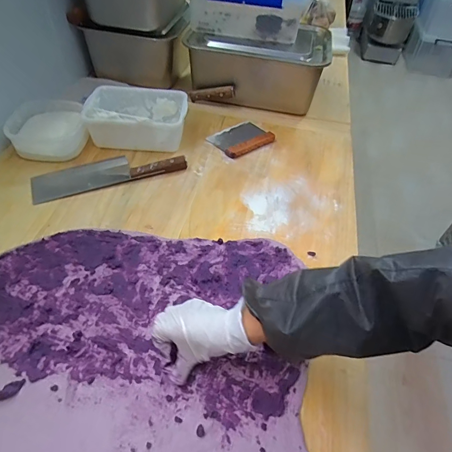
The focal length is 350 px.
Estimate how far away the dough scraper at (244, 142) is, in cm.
87.8
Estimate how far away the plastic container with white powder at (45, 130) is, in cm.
81.6
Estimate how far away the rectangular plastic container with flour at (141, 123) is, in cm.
83.6
